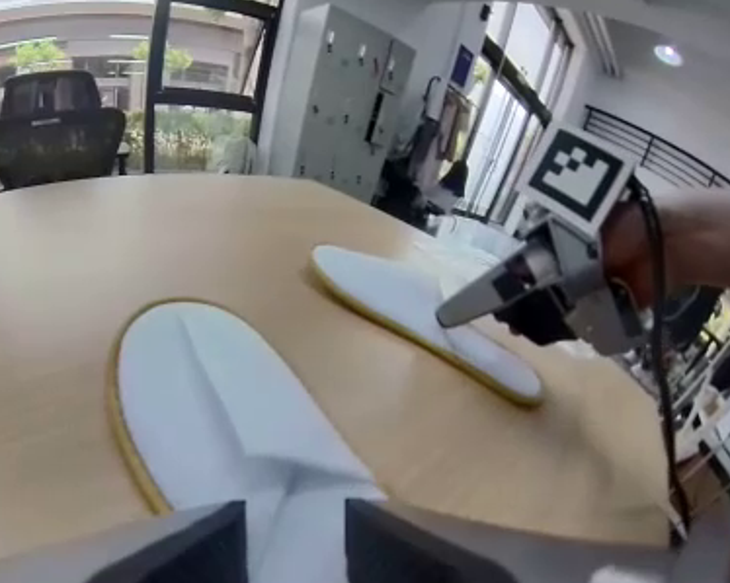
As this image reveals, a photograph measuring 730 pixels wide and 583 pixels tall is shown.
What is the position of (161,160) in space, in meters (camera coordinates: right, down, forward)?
(-1.569, -1.166, 1.980)

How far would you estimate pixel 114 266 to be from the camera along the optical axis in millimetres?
207

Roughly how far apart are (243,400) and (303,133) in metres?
2.221

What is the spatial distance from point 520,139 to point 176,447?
6343 millimetres

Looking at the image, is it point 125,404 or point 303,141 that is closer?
point 125,404

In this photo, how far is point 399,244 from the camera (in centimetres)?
51.0

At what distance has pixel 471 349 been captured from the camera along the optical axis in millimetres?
261

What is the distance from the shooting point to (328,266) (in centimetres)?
29.3

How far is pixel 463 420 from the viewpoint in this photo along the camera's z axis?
0.612 ft

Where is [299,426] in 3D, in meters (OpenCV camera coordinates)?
(-0.028, 0.061, 0.121)

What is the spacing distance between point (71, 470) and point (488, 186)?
236.14 inches

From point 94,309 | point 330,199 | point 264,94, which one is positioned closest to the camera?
point 94,309

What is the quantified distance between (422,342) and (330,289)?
0.323ft

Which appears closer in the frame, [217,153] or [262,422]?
[262,422]

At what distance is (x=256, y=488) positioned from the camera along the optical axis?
9.2 centimetres

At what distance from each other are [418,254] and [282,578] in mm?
466

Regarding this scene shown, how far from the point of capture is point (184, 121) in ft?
6.478

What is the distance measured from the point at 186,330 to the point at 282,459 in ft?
0.305

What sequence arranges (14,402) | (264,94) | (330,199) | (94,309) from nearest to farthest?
(14,402) < (94,309) < (330,199) < (264,94)

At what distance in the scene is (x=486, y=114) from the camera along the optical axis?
428.7 centimetres

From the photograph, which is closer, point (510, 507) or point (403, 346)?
point (510, 507)

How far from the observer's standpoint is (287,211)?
498 mm

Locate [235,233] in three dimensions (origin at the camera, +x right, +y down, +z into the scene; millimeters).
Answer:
(-158, -79, 345)
